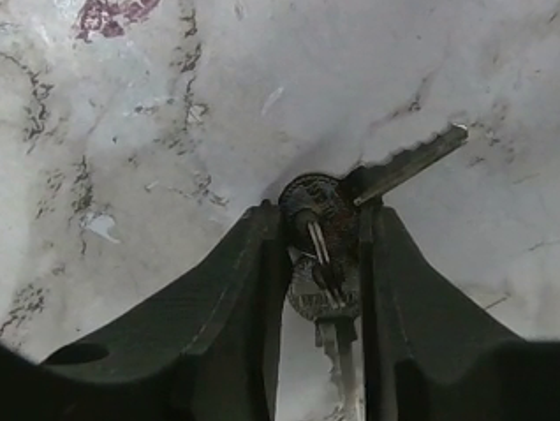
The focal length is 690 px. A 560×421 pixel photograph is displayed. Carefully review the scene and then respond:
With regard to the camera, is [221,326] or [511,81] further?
[511,81]

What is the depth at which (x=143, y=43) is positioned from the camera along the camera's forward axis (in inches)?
5.49

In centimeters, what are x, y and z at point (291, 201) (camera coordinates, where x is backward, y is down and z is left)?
(-15.0, -0.2, -0.3)

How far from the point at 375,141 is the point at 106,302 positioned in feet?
0.242

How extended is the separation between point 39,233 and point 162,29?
0.056 m

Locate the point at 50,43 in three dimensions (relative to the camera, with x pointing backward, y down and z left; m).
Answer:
(-0.141, -0.034, 0.046)

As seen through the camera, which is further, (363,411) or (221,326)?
(363,411)

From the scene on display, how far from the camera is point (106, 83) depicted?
0.473ft

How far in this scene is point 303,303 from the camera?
159mm

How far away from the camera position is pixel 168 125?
14.7cm

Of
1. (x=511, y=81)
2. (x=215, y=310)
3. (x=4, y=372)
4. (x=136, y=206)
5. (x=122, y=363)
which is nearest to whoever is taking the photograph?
(x=4, y=372)

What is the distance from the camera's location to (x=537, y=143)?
0.458 feet

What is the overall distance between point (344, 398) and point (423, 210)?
5.5 centimetres

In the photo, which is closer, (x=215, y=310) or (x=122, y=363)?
(x=122, y=363)

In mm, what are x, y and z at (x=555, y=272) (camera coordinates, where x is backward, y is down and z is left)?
(-153, 14, -63)

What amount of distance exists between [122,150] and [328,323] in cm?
6.0

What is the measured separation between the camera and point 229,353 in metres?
0.089

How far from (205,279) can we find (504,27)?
2.99 inches

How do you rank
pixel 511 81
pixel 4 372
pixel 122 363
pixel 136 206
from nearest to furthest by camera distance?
pixel 4 372, pixel 122 363, pixel 511 81, pixel 136 206

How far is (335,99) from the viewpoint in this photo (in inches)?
5.52

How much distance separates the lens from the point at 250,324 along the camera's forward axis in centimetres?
10.4

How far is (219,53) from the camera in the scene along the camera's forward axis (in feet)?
0.455

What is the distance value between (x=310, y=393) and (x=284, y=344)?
0.053ft
